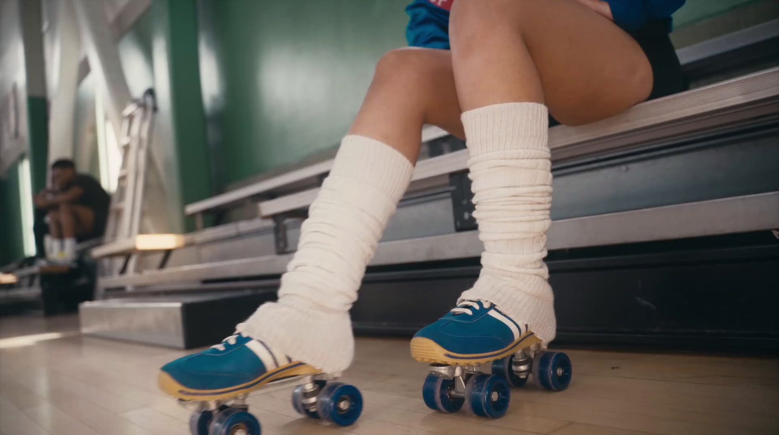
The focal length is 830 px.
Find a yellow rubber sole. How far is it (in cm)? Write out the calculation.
Pixel: (236, 389)
Edges: (159, 388), (319, 371)
Size in pixels = sqrt((319 - 159)^2 + (388 - 371)^2) = 161 px
True size: about 22.5 cm
Distance = focal length * true size / size in pixels = 830 * 22.5 / 161 = 116.0 cm
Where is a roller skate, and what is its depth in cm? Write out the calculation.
Pixel: (478, 350)
Edges: (411, 354), (570, 367)
Size in pixels = sqrt((570 - 411)^2 + (367 - 354)^2) = 160 px
True size: about 23.5 cm
Distance = focal length * true size / size in pixels = 830 * 23.5 / 160 = 121.9 cm
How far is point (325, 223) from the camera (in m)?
1.27
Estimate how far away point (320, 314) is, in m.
1.25
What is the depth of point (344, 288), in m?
1.26
